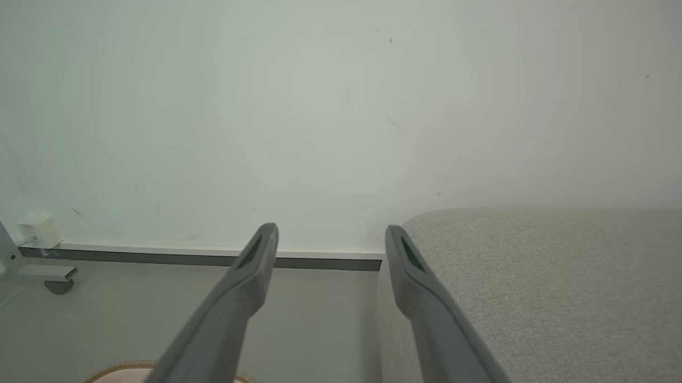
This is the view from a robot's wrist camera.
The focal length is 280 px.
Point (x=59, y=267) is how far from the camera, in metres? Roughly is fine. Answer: It's about 0.69 metres away.
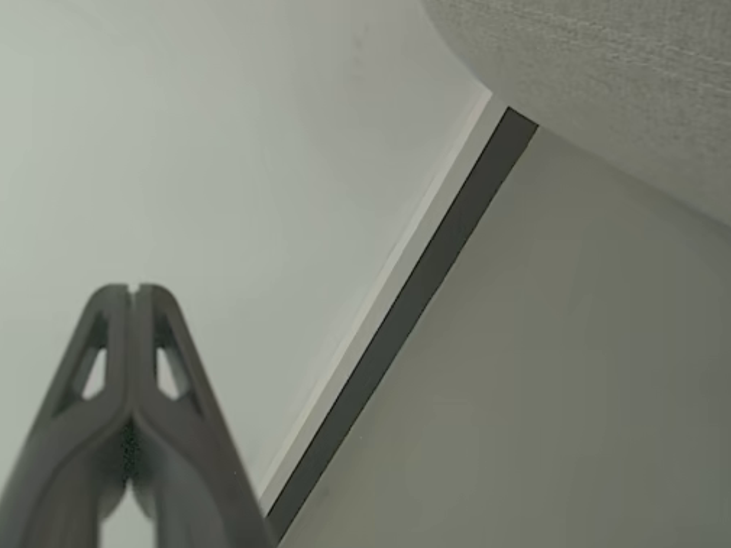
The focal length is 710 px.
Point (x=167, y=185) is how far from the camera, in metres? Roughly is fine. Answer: It's about 0.65 metres away.
